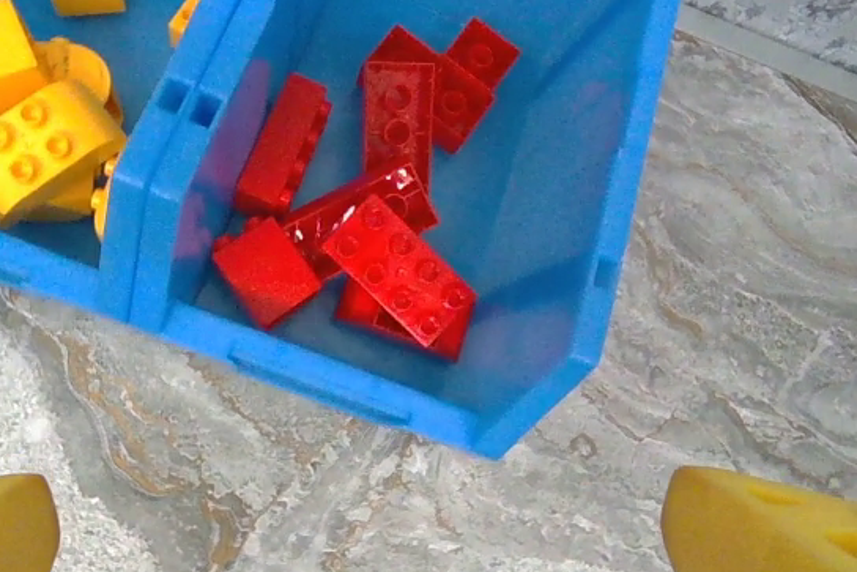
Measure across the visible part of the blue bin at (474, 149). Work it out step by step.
True size ≈ 15.3 cm
Opposite edges: (197, 88), (637, 186)
Apparent size = √((637 − 197)² + (186 − 88)²) = 451 px
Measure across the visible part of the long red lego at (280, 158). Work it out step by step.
True size ≈ 6.8 cm
Opposite edges: (254, 214), (315, 83)
Apparent size = √((315 − 254)² + (214 − 83)²) = 145 px
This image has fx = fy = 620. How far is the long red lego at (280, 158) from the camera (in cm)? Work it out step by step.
Distance from the camera = focal length × true size ÷ apparent size = 620 × 6.8 ÷ 145 = 29.1 cm
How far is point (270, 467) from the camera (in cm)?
27.8
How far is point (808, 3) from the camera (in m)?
0.384
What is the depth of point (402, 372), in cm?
29.5
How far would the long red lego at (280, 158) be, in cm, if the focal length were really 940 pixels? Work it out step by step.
Distance from the camera = focal length × true size ÷ apparent size = 940 × 6.8 ÷ 145 = 44.1 cm
